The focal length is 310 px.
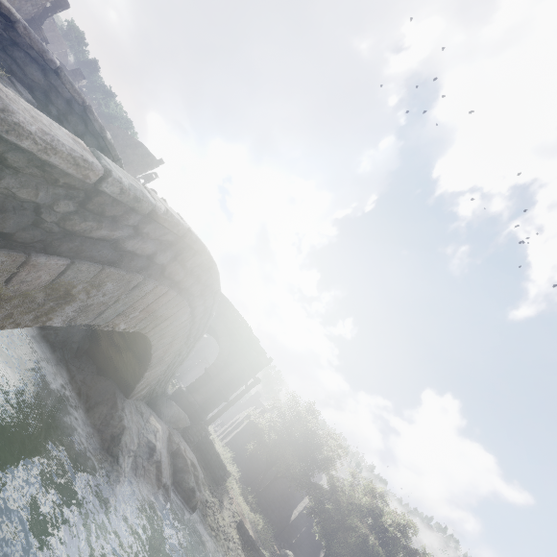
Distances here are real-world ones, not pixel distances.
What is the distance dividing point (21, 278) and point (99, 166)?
1168 mm

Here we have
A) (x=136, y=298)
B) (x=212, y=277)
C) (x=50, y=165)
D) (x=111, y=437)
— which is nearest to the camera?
(x=50, y=165)

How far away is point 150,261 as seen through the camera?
3704 mm

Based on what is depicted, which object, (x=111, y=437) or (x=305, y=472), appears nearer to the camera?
(x=111, y=437)

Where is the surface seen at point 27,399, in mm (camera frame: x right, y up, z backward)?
(-5785, -2774, -7191)

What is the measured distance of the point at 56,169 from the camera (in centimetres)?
201

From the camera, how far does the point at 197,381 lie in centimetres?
1843

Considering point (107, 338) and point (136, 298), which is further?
point (107, 338)

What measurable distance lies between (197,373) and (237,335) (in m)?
56.0

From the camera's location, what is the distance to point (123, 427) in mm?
8025

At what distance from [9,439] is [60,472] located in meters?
1.33

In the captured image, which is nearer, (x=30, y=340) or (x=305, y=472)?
(x=30, y=340)

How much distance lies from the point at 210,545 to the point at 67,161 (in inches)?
616

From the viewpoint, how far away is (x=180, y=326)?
6.46 meters

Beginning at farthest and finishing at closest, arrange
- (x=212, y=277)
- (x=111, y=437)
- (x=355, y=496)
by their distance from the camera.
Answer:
(x=355, y=496), (x=111, y=437), (x=212, y=277)

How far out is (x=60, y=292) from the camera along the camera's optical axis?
2938mm

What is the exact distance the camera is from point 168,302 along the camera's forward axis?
16.4 feet

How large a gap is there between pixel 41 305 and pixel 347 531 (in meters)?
24.6

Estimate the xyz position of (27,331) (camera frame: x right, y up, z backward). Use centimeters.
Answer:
(-655, -139, -814)

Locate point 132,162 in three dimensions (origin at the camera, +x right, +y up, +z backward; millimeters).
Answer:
(-33049, 26041, -69890)

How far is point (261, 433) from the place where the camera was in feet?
85.4

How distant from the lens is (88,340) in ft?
29.9

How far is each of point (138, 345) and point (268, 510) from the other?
31967 millimetres
